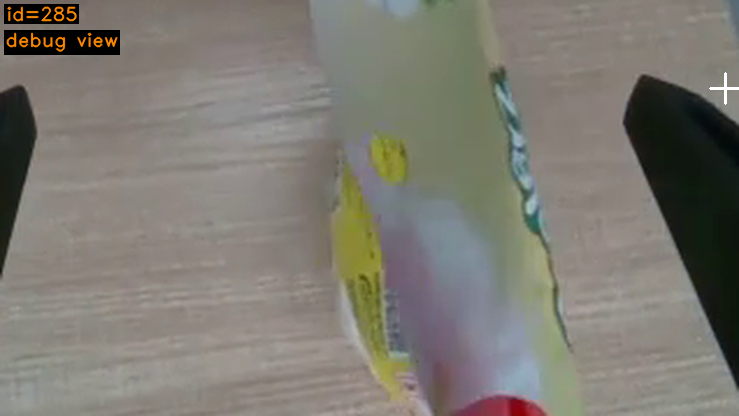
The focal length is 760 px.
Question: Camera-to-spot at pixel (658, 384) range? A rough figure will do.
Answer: It's 30 centimeters away.

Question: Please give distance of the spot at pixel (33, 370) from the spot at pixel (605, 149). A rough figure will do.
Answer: 24 centimeters

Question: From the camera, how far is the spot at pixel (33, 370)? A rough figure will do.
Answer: The spot at pixel (33, 370) sits about 27 centimeters away.

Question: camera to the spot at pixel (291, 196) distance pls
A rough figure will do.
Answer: About 29 centimeters.

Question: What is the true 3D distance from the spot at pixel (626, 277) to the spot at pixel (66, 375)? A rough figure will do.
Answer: About 22 centimeters apart.

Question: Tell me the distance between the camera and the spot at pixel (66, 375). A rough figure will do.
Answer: Somewhere near 27 centimeters.

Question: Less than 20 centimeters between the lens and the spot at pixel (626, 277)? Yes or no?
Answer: No.

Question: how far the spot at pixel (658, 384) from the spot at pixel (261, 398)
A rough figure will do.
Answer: About 15 centimeters apart.

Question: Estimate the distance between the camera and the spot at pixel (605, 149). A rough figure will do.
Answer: 31 centimeters, roughly.

